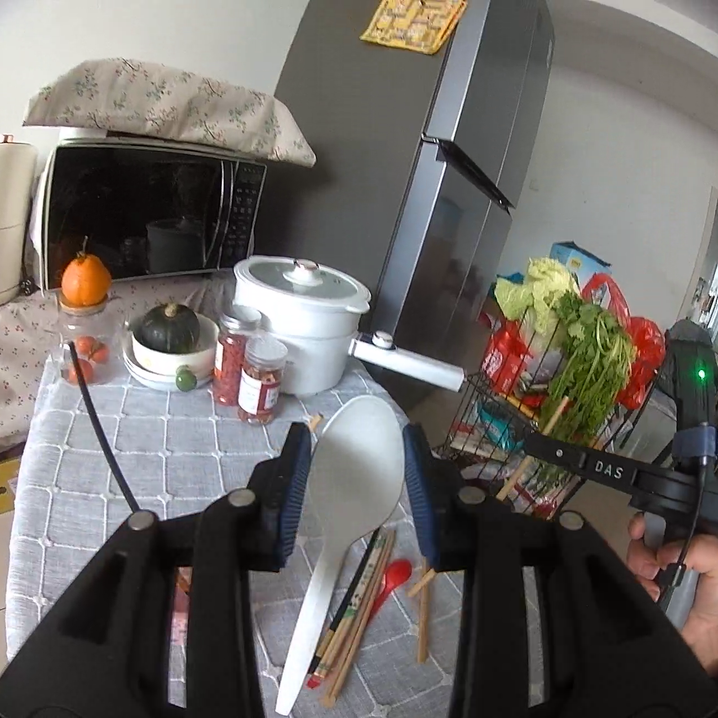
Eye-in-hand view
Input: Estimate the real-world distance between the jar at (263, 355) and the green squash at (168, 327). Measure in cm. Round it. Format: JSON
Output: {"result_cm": 17}
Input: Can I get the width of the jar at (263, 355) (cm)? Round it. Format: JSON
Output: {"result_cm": 5}
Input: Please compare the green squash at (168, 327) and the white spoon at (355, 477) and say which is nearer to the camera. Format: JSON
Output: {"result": "white spoon"}
